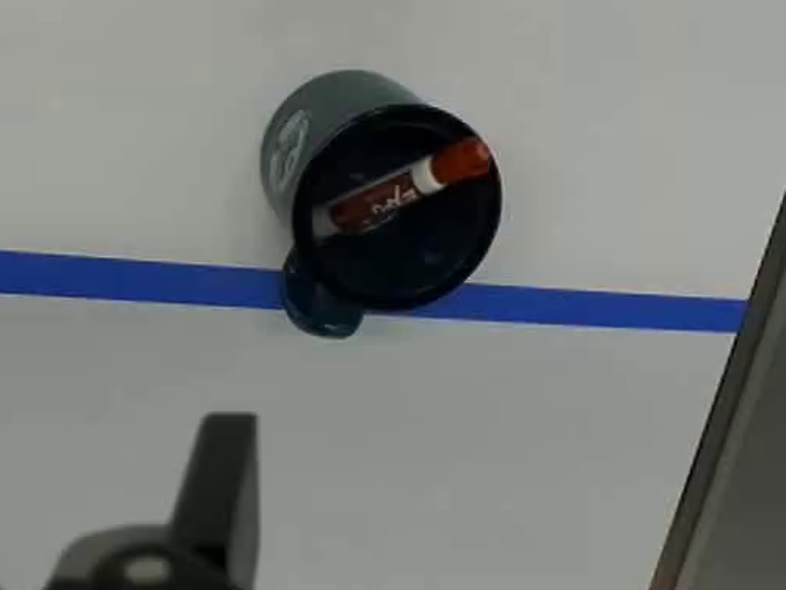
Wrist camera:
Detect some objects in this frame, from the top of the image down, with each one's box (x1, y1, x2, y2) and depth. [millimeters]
- dark green mug: [260, 71, 502, 337]; 511 mm
- red marker: [312, 137, 493, 240]; 569 mm

